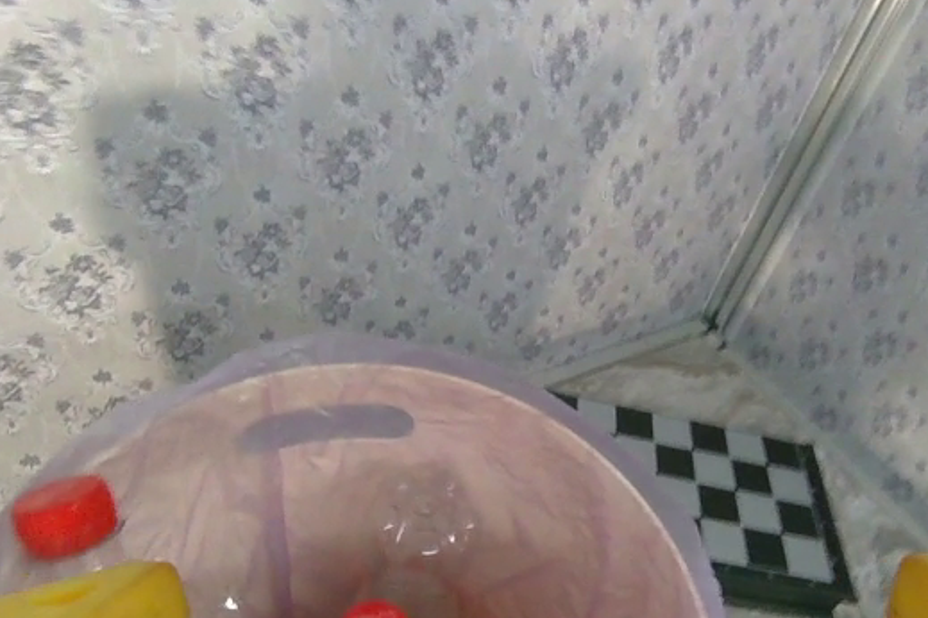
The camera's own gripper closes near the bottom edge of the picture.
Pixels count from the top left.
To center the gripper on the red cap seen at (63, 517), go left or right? Left.
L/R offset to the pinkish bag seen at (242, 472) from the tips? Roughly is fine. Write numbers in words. Left by one hundred forty-four millimetres.
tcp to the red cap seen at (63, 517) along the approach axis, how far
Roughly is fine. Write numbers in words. One hundred thirteen millimetres.
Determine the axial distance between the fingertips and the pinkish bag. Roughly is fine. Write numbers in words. Two hundred fourteen millimetres.
